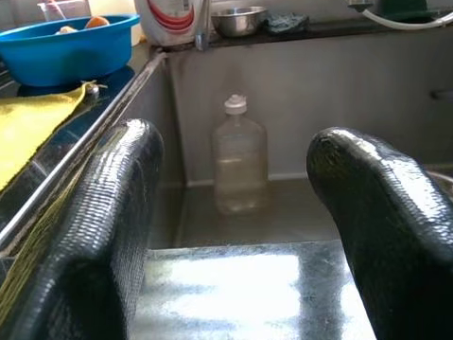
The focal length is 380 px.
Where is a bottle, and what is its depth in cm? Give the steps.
Position in the image: (240, 139)
Endpoints: (214, 155), (266, 153)
Size in pixels = sqrt((266 - 214)^2 + (155 - 153)^2) = 52 px
Real size: about 7.6 cm
Depth = focal length * real size / size in pixels = 380 * 7.6 / 52 = 55.5 cm
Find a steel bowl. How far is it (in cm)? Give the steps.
Position in the image: (234, 23)
Endpoints: (213, 24), (265, 20)
Size in pixels = sqrt((265 - 213)^2 + (24 - 20)^2) = 52 px
Real size: about 7.3 cm
Depth = focal length * real size / size in pixels = 380 * 7.3 / 52 = 53.3 cm
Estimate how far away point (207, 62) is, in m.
0.55
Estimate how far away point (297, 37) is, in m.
0.52
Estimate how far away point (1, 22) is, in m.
0.56
